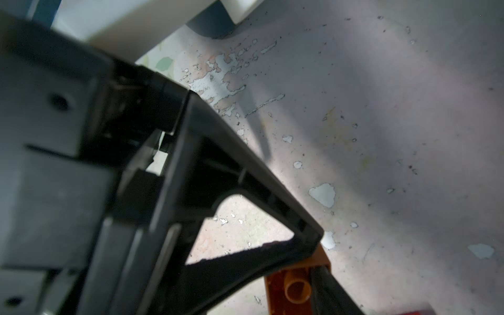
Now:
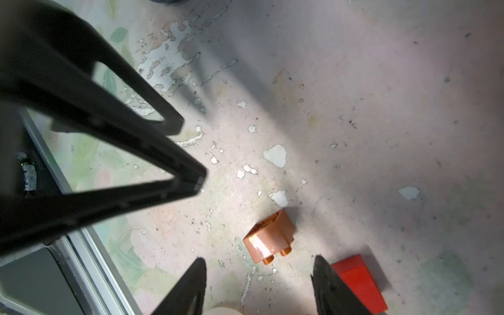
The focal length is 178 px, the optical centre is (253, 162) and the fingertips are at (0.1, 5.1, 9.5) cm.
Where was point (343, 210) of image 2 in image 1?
[400, 261]
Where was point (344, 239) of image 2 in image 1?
[400, 292]
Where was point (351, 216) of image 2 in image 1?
[409, 269]
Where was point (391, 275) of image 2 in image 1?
out of view
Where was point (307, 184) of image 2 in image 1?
[358, 228]
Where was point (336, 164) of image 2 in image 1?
[393, 210]
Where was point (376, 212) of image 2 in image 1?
[440, 268]
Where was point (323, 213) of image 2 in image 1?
[375, 261]
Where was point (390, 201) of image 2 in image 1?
[458, 257]
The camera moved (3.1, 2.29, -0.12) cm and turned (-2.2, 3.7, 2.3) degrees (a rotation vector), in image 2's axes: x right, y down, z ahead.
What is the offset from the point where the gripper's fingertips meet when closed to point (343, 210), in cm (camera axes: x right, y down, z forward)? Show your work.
In image 1: (400, 261)
Lens distortion: small
Corrected for the turn = (400, 261) rotated by (2.2, -3.7, -2.3) degrees = (382, 242)
Disparity in x = 382 - 343 = 39 px
Pixels from centre = 382 - 253 = 129 px
Depth = (focal length × move right - pixels from centre × move ahead) / disparity = (178 × 3.1 - 129 × (-0.12)) / 39 = (551.8 - (-15.48)) / 39 = 567.28 / 39 = 14.5 cm
Right of the camera ≈ 7.3 cm
Down from the camera ≈ 3.7 cm
From the fingertips = (right, down, depth) - fingertips = (7.3, 3.7, 14.5) - (0.1, 5.1, 9.5) = (7.2, -1.4, 5.0) cm
If I closed now, would that point be between the fingertips? no
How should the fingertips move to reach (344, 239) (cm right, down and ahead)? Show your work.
In image 1: (400, 292)
Lens distortion: small
Corrected for the turn = (400, 292) rotated by (2.2, -3.7, -2.3) degrees = (383, 271)
Disparity in x = 383 - 344 = 39 px
Pixels from centre = 383 - 253 = 130 px
Depth = (focal length × move right - pixels from centre × move ahead) / disparity = (178 × 3.1 - 130 × (-0.12)) / 39 = (551.8 - (-15.6)) / 39 = 567.4 / 39 = 14.5 cm
Right of the camera ≈ 7.4 cm
Down from the camera ≈ 5.9 cm
From the fingertips = (right, down, depth) - fingertips = (7.4, 5.9, 14.5) - (0.1, 5.1, 9.5) = (7.3, 0.8, 5.0) cm
If I closed now, would that point be between the fingertips? no
